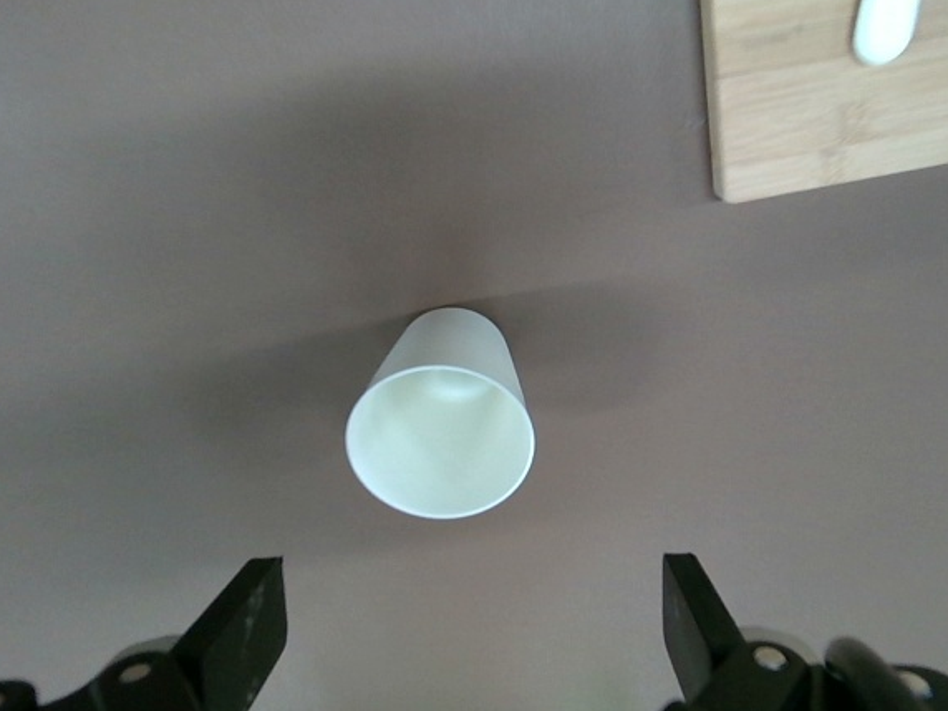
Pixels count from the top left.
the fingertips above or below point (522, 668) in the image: Above.
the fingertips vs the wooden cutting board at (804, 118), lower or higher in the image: Lower.
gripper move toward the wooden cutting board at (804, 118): Right 5.3 inches, up 5.4 inches and forward 4.8 inches.
